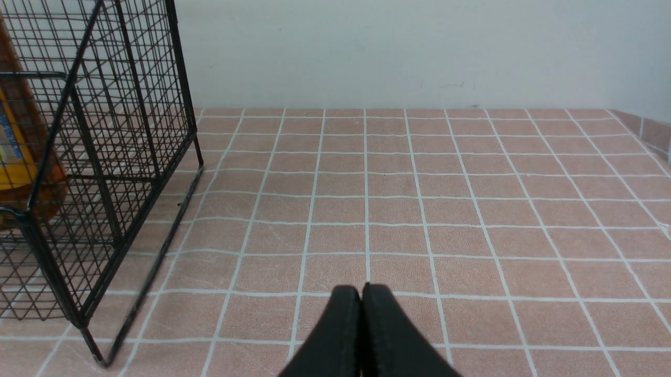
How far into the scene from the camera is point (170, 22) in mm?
405

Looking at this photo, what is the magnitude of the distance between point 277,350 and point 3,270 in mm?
226

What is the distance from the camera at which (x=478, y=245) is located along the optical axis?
1.283 feet

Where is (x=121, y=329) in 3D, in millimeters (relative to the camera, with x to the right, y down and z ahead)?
(-148, 87, 315)

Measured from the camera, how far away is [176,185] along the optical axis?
18.08 inches

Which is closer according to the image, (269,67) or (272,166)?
(272,166)

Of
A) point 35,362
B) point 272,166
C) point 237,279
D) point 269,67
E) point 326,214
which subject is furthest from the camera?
point 269,67

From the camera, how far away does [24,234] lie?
23.4 cm

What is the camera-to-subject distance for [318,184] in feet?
1.525

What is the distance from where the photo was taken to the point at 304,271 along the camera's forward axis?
364mm

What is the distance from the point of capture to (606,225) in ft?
1.362

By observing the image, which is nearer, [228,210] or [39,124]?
[39,124]

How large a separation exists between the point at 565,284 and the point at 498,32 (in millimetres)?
322

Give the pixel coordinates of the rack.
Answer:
(130, 104)

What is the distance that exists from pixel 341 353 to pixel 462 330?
0.845 ft

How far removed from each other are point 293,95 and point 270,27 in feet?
0.286

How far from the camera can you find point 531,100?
607 mm

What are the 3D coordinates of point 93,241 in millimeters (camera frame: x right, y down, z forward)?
(-189, 34, 359)
